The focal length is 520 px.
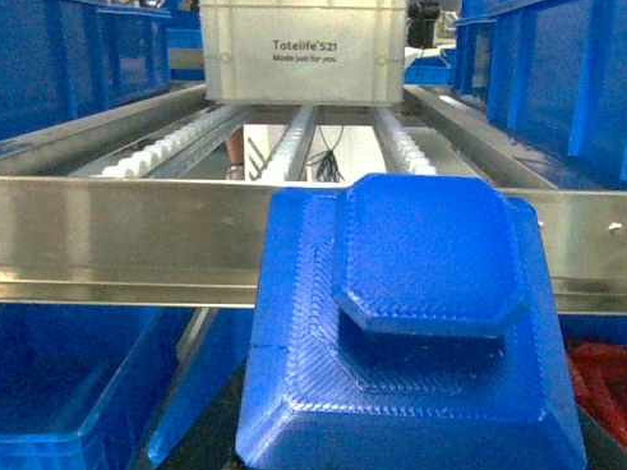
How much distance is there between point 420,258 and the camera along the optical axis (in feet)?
0.21

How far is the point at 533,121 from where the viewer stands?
589 mm

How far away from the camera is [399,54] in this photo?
37.27 inches

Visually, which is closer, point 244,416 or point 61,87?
point 244,416

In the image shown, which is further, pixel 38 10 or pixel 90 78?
pixel 90 78

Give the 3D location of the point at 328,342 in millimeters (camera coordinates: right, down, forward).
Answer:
(2, 13, 64)

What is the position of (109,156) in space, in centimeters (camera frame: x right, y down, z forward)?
(-24.7, -9.5, 64.6)

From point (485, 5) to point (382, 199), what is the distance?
1.04 metres

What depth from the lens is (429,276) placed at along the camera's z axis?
0.200 feet

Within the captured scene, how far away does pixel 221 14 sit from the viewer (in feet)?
3.11

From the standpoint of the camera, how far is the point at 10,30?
57.3 cm

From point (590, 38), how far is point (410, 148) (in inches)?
8.75

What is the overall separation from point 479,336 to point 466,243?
1.3 centimetres

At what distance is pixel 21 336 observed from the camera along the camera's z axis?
3.394ft

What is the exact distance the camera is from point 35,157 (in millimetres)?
495

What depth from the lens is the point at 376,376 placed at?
0.201 feet

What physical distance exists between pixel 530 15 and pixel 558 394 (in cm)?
63.3

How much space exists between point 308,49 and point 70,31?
15.93 inches

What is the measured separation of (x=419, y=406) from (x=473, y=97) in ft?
3.43

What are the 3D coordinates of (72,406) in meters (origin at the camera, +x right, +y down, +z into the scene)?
(-0.438, 0.315, 0.954)

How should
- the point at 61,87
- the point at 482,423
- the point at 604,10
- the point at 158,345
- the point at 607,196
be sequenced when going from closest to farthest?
the point at 482,423 < the point at 607,196 < the point at 604,10 < the point at 61,87 < the point at 158,345

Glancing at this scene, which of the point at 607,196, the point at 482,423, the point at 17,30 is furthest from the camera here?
the point at 17,30

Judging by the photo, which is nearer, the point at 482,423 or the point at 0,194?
the point at 482,423
